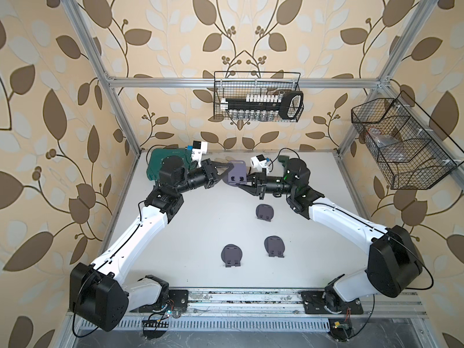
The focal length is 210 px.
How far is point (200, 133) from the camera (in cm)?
117.0
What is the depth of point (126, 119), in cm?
109.5
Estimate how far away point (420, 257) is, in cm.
76.1
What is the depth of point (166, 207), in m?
0.54
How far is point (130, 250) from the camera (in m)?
0.45
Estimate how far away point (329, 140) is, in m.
1.21
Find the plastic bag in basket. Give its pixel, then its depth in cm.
(391, 149), 71.3 cm
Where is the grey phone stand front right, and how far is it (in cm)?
(274, 245), 88.0 cm
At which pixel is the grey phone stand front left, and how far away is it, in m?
(231, 255), 0.855 m
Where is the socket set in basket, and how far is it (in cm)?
(287, 104), 84.7 cm
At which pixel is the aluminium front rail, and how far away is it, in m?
(199, 303), 0.769 m
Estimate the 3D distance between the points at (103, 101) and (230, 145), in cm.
66.2
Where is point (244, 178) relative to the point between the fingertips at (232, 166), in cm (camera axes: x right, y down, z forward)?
3.7, 3.9, -0.3
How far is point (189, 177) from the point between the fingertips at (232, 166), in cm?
14.7
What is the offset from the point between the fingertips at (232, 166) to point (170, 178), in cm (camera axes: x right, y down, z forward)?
-16.1, 3.5, -14.2
